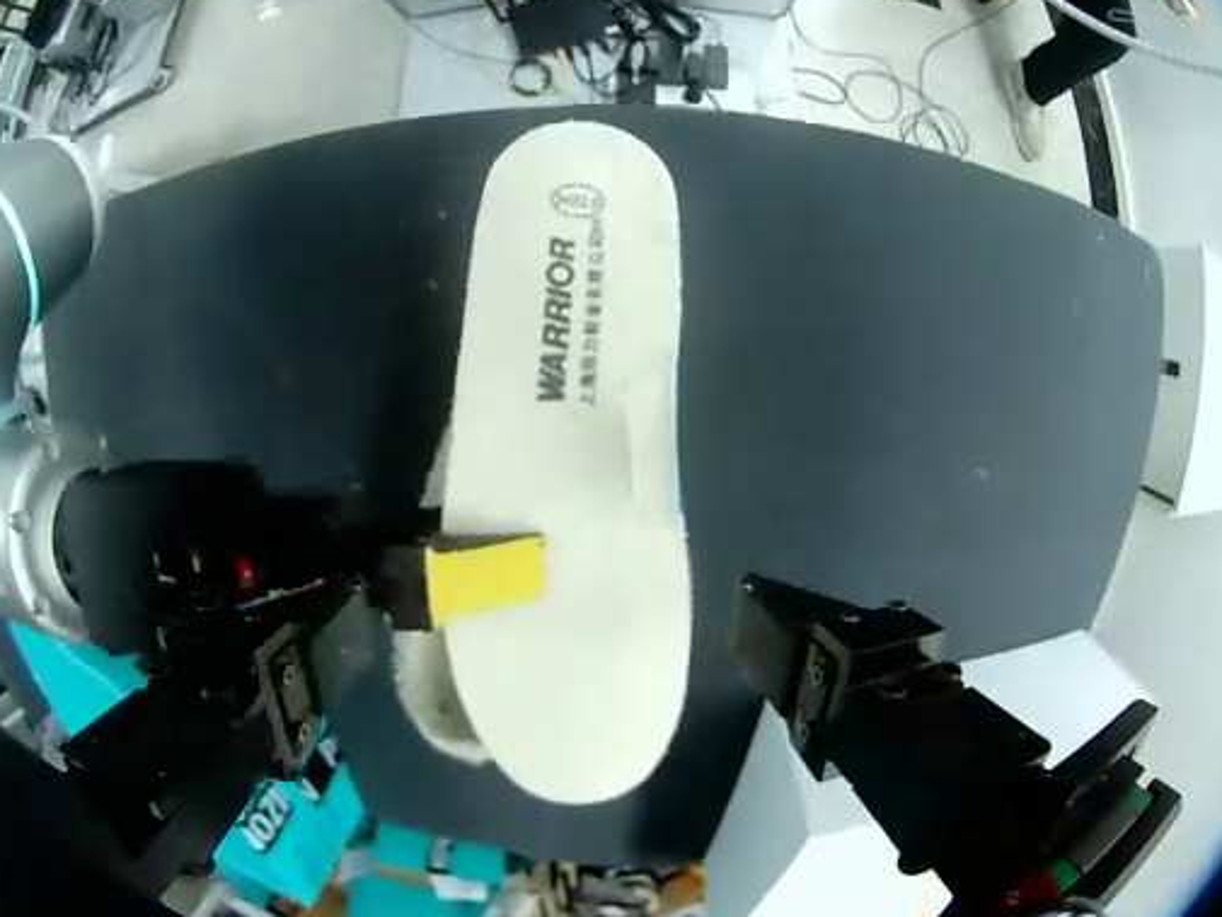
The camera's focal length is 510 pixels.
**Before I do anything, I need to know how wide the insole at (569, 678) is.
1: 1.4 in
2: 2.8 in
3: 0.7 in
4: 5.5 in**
2

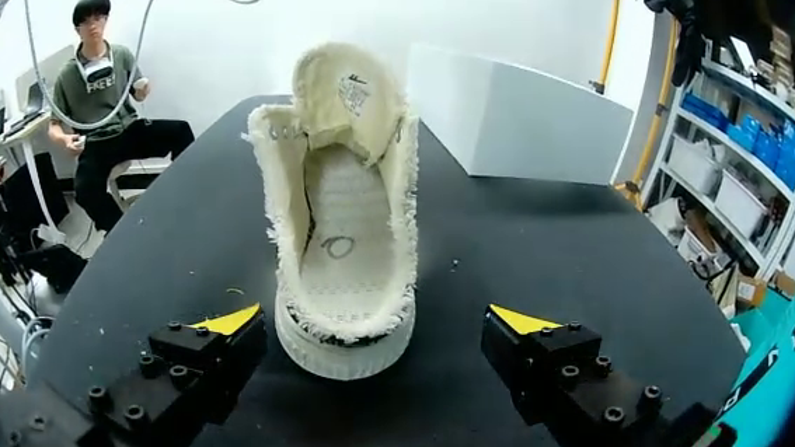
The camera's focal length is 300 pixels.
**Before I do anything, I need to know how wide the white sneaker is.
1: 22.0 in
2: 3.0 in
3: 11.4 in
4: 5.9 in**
2

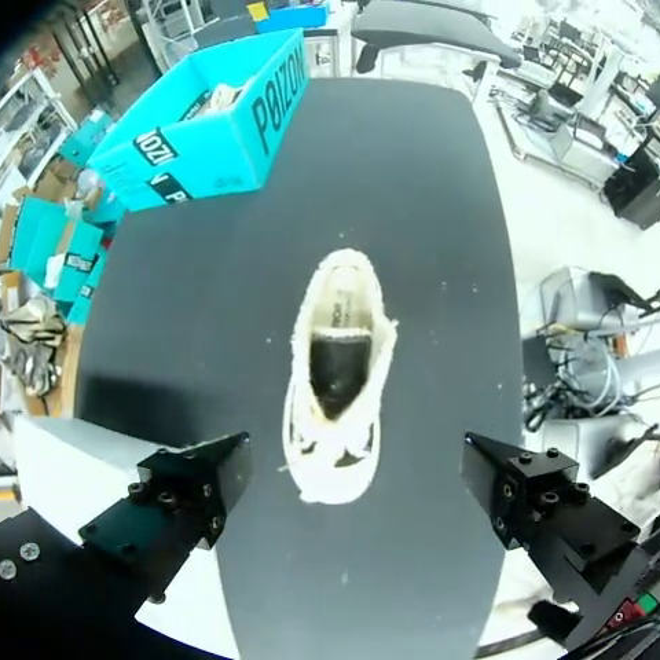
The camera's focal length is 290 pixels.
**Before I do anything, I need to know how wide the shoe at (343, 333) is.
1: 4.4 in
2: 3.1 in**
2

